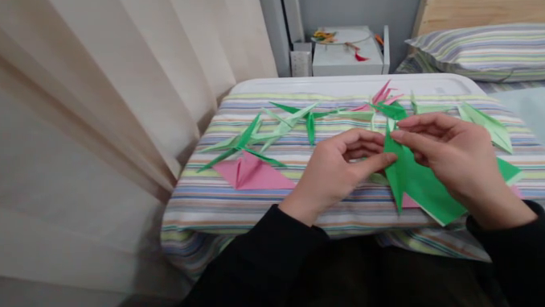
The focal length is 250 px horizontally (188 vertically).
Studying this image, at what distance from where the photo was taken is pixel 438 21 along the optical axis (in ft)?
2.855

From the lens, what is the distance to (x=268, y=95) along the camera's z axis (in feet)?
1.507

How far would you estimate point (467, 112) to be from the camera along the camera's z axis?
341 millimetres

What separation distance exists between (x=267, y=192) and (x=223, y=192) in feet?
0.173

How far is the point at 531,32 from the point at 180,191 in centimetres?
107.9

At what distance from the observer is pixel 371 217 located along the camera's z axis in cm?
29.5

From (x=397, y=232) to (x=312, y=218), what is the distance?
0.202m

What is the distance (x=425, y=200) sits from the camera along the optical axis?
10.67 inches

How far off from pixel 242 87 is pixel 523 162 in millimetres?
501

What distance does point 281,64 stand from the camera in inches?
35.49

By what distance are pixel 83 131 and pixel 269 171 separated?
19.1cm

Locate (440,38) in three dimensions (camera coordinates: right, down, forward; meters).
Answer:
(0.587, -0.535, 0.740)

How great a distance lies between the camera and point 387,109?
14.33 inches

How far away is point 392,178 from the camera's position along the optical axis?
262mm

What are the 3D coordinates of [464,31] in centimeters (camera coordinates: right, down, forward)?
(62.1, -52.8, 66.6)

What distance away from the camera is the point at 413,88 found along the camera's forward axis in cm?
43.4

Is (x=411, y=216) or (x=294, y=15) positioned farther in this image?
(x=294, y=15)

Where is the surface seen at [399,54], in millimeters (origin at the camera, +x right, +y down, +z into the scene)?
(660, -690, 1163)

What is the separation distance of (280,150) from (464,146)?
0.230 m
